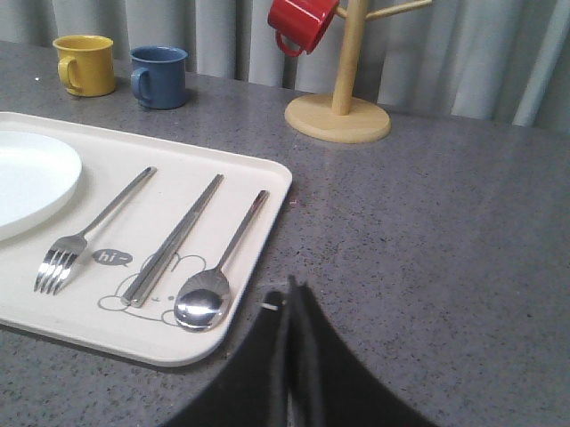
Prompt: Looking at this photo, is the spot at pixel 146,126 farther from the camera than the spot at pixel 86,326?
Response: Yes

Prompt: Looking at this photo, is the spot at pixel 201,409 farther from the camera than the spot at pixel 313,266?
Response: No

Prompt: Looking at this photo, is the spot at pixel 139,313 farther from the camera than the spot at pixel 256,153?
Response: No

Prompt: Using depth, how far is the spot at pixel 313,266 from the spot at pixel 139,313?
Response: ~0.139 m

Prompt: How far from the spot at pixel 201,409 is the spot at pixel 516,100?
Response: ~0.728 m

Prompt: In this picture, how far from the camera is the spot at pixel 516,100?
Response: ~0.668 m

Prompt: What's the distance between the spot at pixel 86,326 and the spot at pixel 256,153?
Response: ~0.285 m

